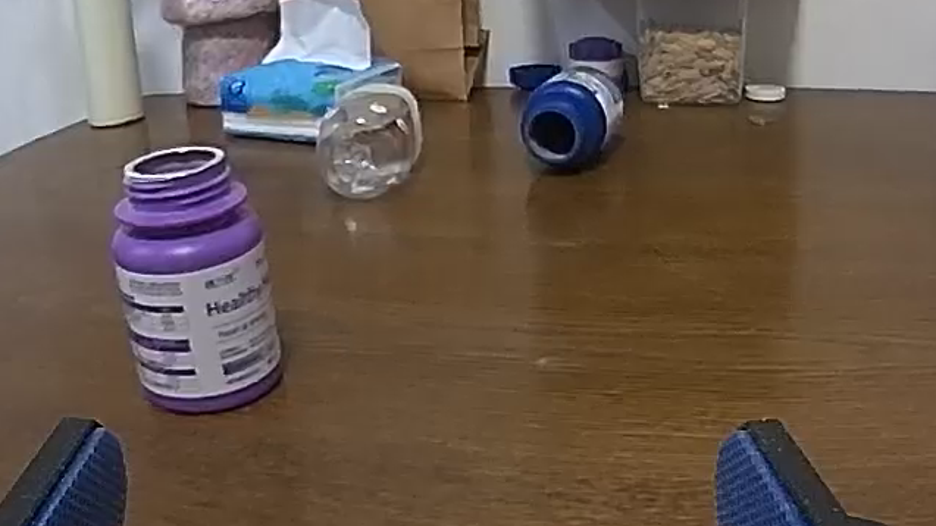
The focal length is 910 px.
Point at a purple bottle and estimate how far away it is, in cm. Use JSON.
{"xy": [197, 287], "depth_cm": 33.4}
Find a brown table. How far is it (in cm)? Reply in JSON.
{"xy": [584, 360], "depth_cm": 37.2}
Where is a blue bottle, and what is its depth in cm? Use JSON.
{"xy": [572, 113], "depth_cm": 61.7}
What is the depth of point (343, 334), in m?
0.41
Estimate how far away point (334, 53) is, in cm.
78.4
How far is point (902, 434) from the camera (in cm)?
28.9
